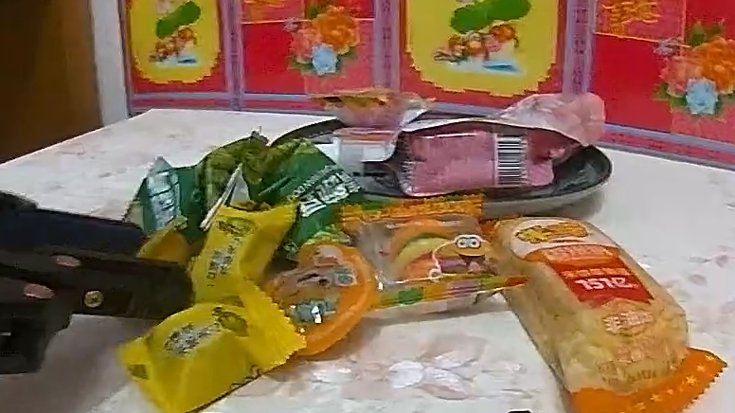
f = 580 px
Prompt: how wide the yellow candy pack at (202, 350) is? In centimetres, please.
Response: approximately 2.4 cm

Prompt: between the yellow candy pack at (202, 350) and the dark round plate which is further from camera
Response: the dark round plate

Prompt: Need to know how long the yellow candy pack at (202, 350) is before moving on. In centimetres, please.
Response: approximately 4.4 cm

